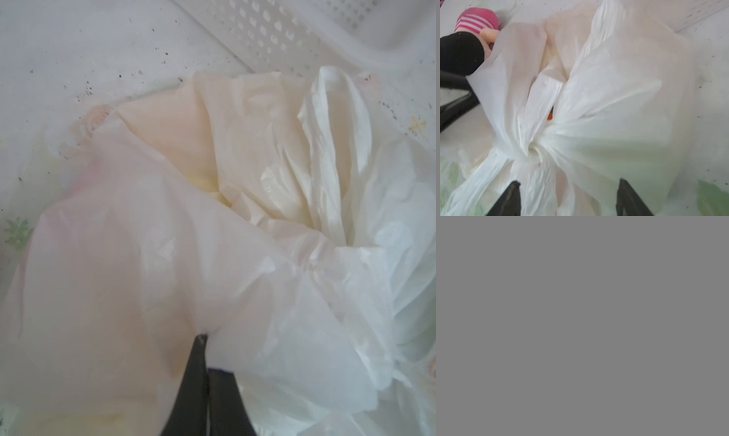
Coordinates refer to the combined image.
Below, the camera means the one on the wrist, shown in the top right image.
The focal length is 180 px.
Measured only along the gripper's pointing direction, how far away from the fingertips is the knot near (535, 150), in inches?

1.3 inches.

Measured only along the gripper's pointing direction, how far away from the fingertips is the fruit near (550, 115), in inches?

1.7 inches.

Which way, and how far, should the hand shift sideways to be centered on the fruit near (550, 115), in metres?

Left: 0.011 metres.

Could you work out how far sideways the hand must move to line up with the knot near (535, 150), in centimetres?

Left: 2.1 centimetres.

